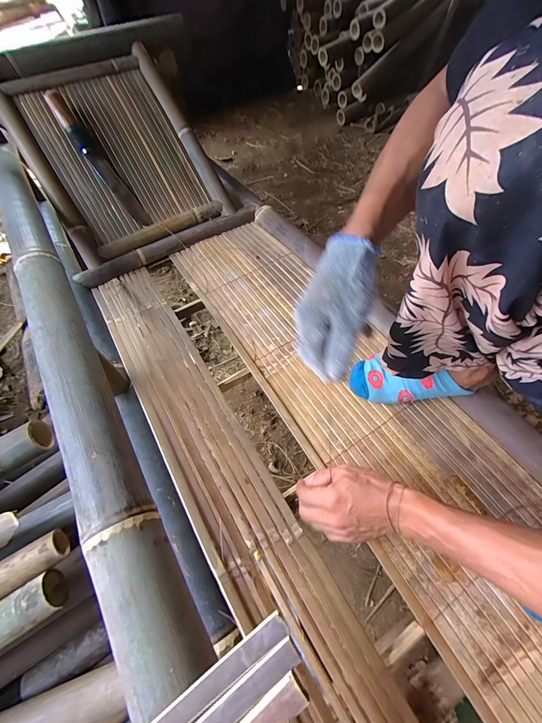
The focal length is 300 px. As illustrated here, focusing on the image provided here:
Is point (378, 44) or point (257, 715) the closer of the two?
point (257, 715)

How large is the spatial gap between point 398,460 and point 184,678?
362mm

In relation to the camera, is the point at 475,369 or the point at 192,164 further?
the point at 192,164

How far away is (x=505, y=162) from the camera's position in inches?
6.15

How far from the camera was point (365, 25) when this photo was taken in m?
1.507

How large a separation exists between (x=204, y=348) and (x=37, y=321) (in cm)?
58.0

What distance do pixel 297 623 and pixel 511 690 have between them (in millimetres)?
239

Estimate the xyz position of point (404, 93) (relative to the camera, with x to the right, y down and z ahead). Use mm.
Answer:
(756, -1522, 1686)

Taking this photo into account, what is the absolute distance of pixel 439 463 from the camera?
17.96 inches

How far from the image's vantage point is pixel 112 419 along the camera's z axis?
363 millimetres

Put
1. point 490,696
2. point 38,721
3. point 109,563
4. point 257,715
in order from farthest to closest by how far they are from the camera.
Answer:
1. point 38,721
2. point 490,696
3. point 109,563
4. point 257,715

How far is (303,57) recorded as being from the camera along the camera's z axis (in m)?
1.833

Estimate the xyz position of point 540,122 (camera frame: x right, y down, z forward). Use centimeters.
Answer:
(13.0, -11.5, 14.3)

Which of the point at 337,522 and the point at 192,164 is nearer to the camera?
the point at 337,522

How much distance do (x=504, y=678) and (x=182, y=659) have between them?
367 millimetres

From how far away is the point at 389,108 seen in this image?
1663mm

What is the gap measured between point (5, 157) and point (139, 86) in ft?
1.193

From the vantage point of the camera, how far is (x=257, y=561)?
397mm

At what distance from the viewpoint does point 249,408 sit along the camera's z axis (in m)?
0.876

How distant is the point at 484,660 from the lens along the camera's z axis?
342 mm

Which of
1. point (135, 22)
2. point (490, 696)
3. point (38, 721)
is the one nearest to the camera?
point (490, 696)

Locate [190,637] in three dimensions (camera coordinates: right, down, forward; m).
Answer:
(-0.070, 0.237, 0.255)

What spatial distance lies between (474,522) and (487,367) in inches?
8.78
